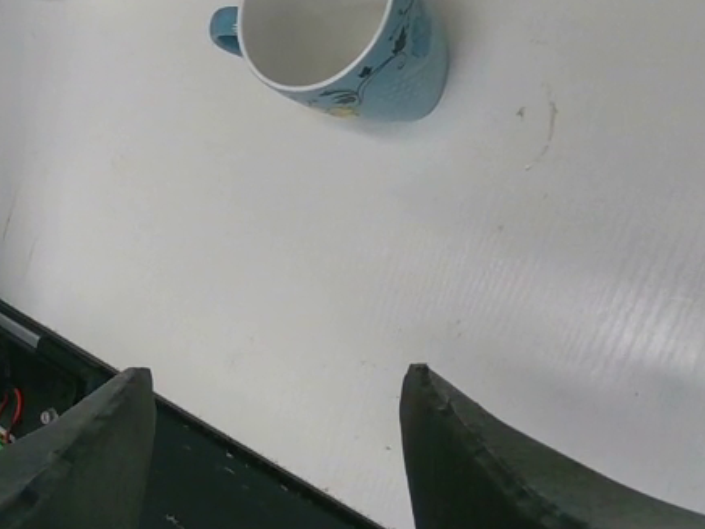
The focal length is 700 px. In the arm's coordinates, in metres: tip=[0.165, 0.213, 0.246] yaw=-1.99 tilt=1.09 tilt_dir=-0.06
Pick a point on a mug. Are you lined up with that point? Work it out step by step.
Mug: pixel (332, 28)
Where the gripper would land, going straight down: (547, 367)
Offset right in the image ≈ -0.095 m
Offset up in the image ≈ 0.183 m
Image right, in the arm's axes = (cos(yaw), sin(yaw)) = (cos(-1.99), sin(-1.99)) = (-0.407, -0.913)
Image up, in the arm's axes = (-sin(yaw), cos(yaw)) = (0.913, -0.407)
Move = offset right · image right + offset up · image up = -0.095 · (-0.407, -0.913) + 0.183 · (0.913, -0.407) = (0.206, 0.012) m
New position = tip + move = (0.165, 0.213) + (0.206, 0.012) = (0.371, 0.225) m
Length of the move = √(0.206² + 0.012²) = 0.206 m
Lined up (within 0.02 m)? 0.206 ≥ 0.02, so no
